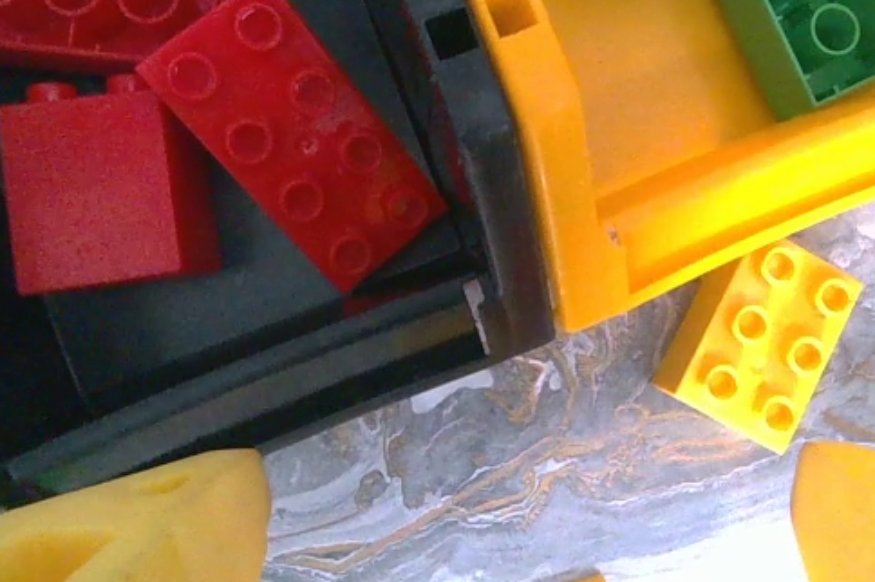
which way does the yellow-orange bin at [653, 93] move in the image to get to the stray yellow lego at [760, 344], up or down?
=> Down.
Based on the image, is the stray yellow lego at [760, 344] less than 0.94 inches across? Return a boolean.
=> False
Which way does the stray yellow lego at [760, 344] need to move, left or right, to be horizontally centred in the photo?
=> Left.
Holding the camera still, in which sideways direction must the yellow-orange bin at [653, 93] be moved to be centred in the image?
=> Left.
